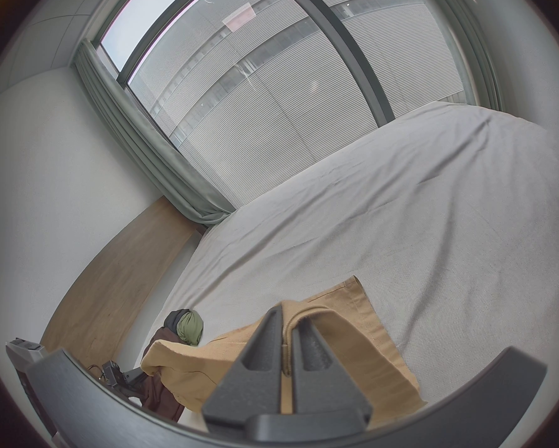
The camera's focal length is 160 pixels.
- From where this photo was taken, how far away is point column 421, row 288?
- 18.9 centimeters.
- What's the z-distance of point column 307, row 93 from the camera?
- 84.5 centimeters.
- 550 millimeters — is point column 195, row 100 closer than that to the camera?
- No.
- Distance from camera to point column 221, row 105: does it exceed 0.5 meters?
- Yes.
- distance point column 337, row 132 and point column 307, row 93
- 32.1 centimeters.
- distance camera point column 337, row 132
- 95.7 centimeters.
